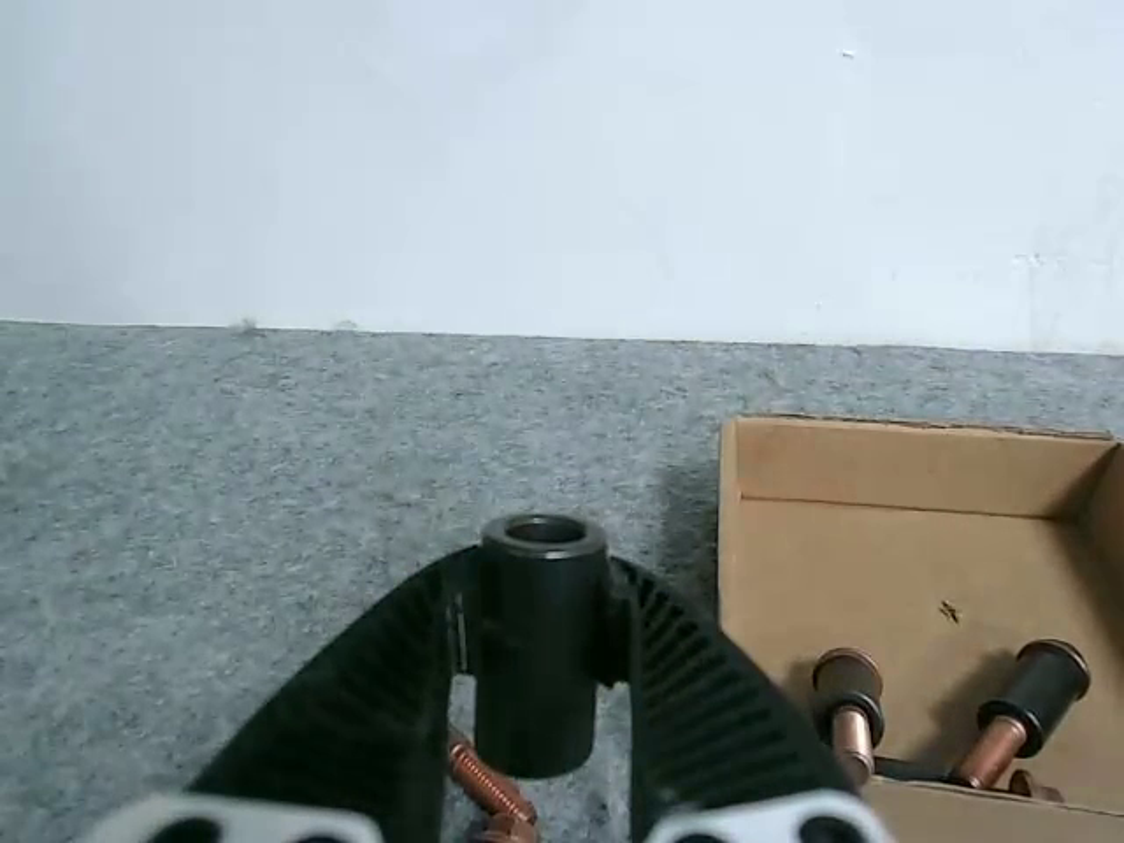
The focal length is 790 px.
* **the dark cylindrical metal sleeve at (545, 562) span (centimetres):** 4
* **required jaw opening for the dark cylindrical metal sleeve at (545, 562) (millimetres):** 17
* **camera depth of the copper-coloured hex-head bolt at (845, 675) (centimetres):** 23
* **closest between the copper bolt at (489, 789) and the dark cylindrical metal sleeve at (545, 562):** dark cylindrical metal sleeve
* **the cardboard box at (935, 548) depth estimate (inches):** 12
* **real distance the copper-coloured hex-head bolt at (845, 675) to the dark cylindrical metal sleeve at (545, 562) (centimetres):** 15
